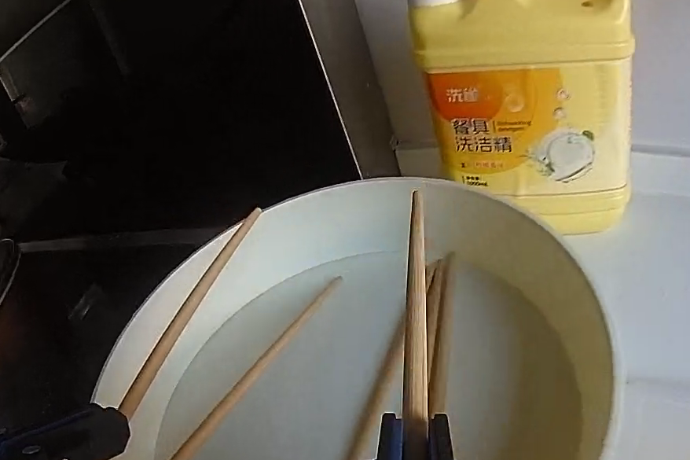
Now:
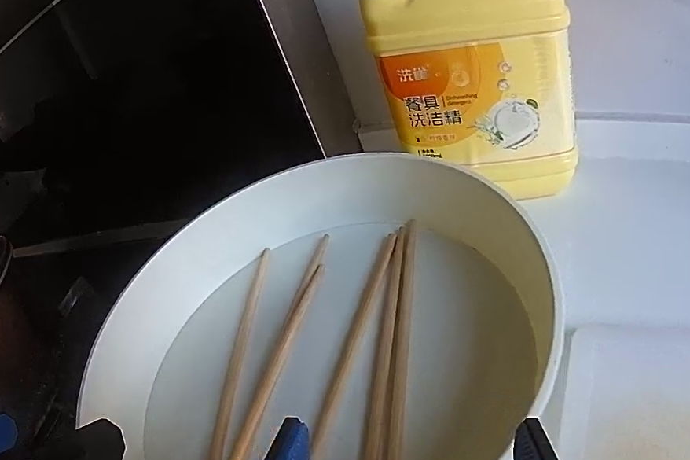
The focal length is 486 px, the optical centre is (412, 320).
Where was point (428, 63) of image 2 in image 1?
[480, 84]
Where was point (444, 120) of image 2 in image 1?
[493, 147]
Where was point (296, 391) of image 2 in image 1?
[323, 430]
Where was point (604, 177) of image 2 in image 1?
[653, 214]
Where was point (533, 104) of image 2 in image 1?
[589, 135]
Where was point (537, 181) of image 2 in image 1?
[587, 217]
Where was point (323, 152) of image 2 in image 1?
[359, 171]
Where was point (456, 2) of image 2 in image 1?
[515, 20]
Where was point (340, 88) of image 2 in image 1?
[381, 101]
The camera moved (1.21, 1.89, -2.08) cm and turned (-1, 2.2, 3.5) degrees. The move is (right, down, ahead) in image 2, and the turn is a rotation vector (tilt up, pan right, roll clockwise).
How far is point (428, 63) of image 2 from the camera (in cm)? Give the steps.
Match in image 1: (480, 84)
Lens distortion: too large to triangulate
Depth ~ 29.0 cm
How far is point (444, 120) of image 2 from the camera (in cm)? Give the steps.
Match in image 1: (493, 147)
Lens distortion: too large to triangulate
Depth ~ 32.4 cm
